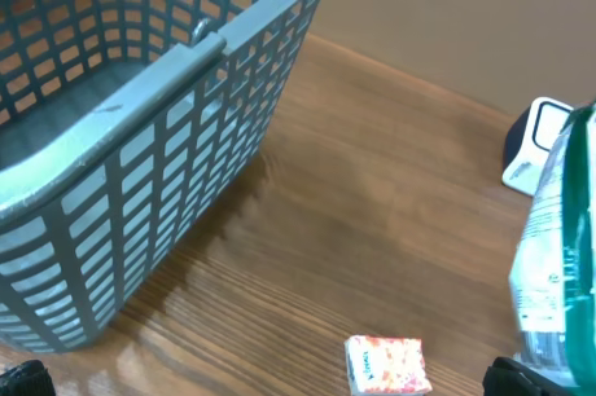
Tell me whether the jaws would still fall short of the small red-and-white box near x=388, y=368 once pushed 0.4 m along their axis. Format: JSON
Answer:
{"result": false}
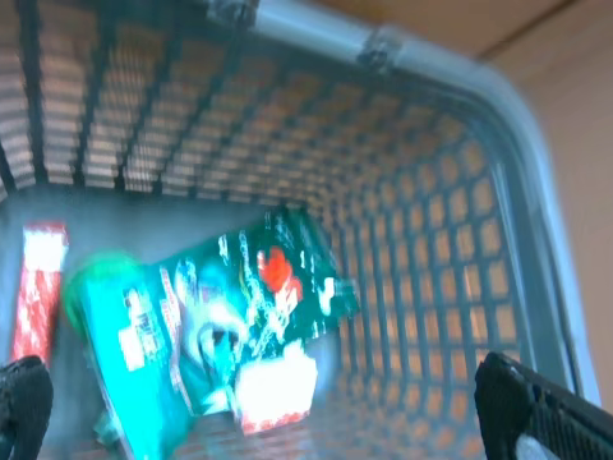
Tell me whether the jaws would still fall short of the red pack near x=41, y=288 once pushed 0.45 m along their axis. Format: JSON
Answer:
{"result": false}
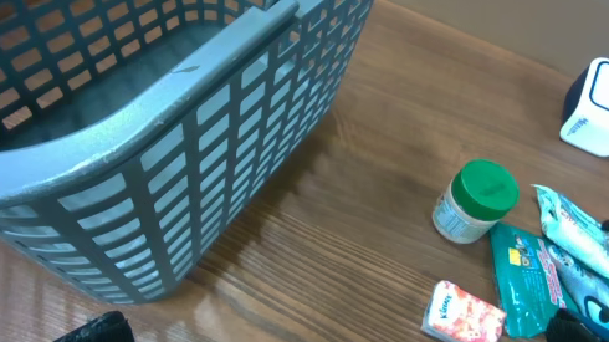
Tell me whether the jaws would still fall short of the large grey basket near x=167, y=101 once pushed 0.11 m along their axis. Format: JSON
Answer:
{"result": false}
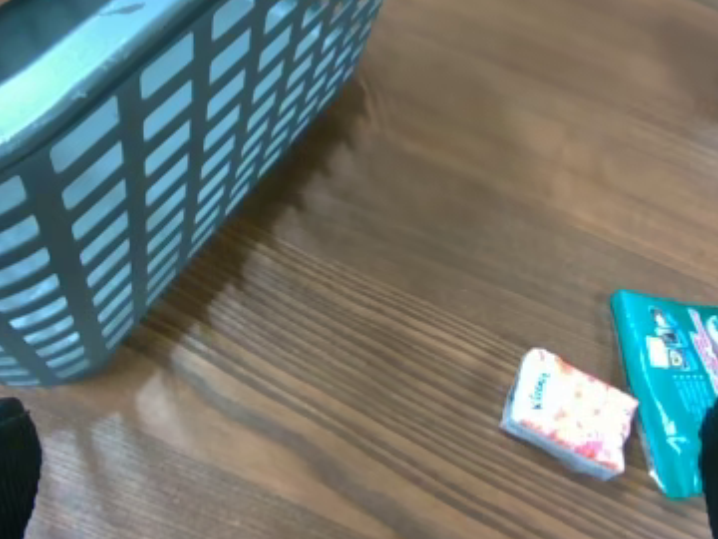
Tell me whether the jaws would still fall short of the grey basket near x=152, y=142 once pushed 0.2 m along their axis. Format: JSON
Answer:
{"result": false}
